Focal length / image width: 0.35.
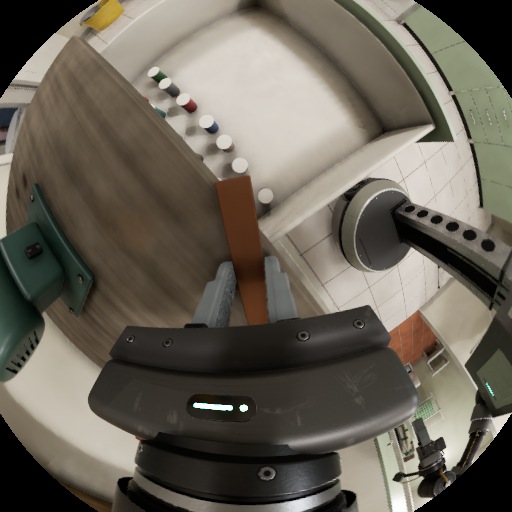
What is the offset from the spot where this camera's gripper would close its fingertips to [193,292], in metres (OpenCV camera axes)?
(-0.055, 0.024, 0.012)

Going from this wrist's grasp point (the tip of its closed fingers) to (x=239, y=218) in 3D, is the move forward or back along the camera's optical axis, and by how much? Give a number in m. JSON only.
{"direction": "back", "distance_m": 0.022}

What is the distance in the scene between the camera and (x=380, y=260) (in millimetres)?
845

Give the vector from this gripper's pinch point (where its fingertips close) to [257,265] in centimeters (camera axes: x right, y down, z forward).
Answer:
(0.6, -0.4, -0.6)

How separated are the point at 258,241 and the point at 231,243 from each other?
0.021 metres

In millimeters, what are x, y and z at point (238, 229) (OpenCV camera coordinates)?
(-13, -20, 134)

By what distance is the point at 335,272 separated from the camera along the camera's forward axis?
1169mm

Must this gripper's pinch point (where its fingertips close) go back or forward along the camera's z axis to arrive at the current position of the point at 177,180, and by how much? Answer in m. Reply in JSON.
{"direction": "back", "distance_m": 0.031}

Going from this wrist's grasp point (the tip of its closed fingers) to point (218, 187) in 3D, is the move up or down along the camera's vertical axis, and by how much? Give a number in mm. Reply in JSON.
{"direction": "up", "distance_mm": 60}

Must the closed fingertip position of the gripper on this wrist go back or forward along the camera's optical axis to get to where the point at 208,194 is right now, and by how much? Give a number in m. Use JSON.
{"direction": "back", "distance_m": 0.026}

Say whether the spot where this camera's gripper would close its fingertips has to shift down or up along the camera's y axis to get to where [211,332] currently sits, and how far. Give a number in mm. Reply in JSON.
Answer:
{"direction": "down", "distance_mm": 18}

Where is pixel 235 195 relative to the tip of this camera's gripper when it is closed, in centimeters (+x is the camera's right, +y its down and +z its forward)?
(-0.9, -5.4, -2.9)

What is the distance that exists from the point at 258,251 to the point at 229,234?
2.6 cm

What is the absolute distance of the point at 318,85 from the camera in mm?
215

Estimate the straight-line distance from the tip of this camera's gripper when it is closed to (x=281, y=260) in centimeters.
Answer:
3.3

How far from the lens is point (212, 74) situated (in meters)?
0.207

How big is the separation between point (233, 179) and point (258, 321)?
0.133 m

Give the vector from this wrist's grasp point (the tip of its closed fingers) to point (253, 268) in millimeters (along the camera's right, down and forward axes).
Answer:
(3, -1, -5)

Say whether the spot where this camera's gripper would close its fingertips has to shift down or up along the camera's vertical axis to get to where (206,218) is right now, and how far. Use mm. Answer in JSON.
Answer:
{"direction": "up", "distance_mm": 40}

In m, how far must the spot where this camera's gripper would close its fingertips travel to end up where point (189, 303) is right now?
0.074
